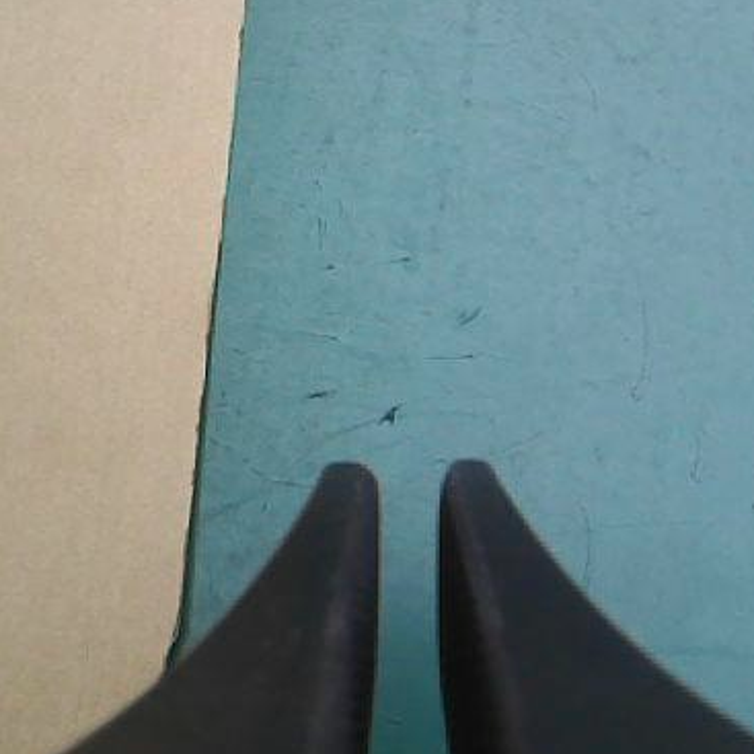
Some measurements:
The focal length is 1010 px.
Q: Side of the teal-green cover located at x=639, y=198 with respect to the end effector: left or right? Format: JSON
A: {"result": "right"}
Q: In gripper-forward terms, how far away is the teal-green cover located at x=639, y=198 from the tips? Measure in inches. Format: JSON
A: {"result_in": 6.2}
